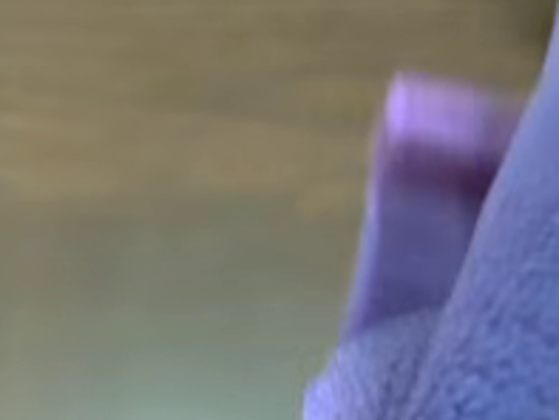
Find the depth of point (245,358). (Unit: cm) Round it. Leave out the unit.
38

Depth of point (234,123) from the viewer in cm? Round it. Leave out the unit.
39

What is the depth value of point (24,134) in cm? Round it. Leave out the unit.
42

